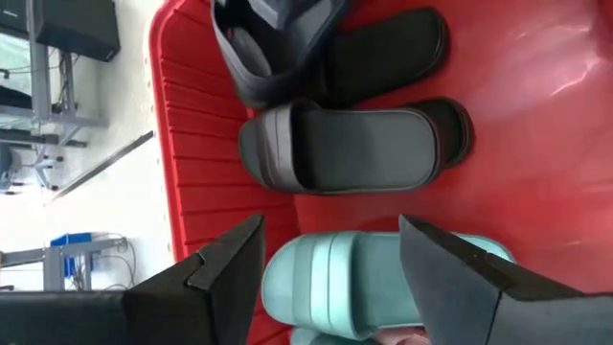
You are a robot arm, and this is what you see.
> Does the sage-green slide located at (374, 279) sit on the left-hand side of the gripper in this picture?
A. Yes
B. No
B
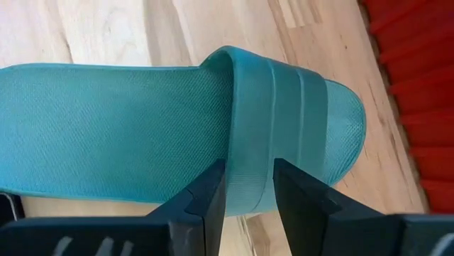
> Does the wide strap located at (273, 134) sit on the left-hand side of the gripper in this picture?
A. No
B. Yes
A
